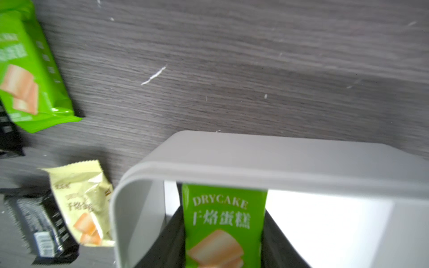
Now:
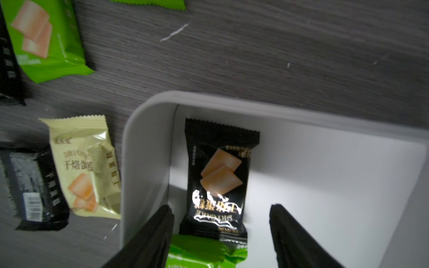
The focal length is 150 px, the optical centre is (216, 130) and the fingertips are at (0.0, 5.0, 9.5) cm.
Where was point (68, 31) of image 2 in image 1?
[54, 87]
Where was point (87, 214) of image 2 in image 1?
[94, 245]
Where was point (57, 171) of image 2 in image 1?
[62, 212]
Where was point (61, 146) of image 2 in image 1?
[62, 190]
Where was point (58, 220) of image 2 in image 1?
[69, 253]
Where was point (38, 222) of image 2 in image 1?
[51, 257]
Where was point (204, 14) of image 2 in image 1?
[180, 56]
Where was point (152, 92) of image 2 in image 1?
[139, 133]
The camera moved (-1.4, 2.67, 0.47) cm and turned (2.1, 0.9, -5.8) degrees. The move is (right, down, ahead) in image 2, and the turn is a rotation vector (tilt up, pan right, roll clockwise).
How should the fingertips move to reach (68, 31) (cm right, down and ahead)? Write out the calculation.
In image 1: (54, 87)
Lens distortion: small
Corrected for the turn = (54, 87) rotated by (-2.1, -0.9, 5.8) degrees = (56, 76)
Shift in y = 76 - 31 = 45 px
Pixels from centre = 76 - 130 = -54 px
Depth = (focal length × move down - pixels from centre × move ahead) / shift = (150 × 2.67 - (-54) × 0.47) / 45 = (400.5 - (-25.38)) / 45 = 425.88 / 45 = 9.5 cm
Right of the camera ≈ -9.4 cm
Down from the camera ≈ -5.8 cm
Offset = (right, down, depth) - fingertips = (-9.4, -5.8, 9.5) - (0.0, 5.0, 9.5) = (-9.4, -10.8, 0.0) cm
Between the fingers? no
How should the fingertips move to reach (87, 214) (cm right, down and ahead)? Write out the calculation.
In image 1: (94, 245)
Lens distortion: small, but non-square pixels can throw off triangulation
Depth ≈ 13.5 cm
Right of the camera ≈ -11.6 cm
Down from the camera ≈ 7.1 cm
Offset = (right, down, depth) - fingertips = (-11.6, 7.1, 13.5) - (0.0, 5.0, 9.5) = (-11.6, 2.1, 4.0) cm
Between the fingers? no
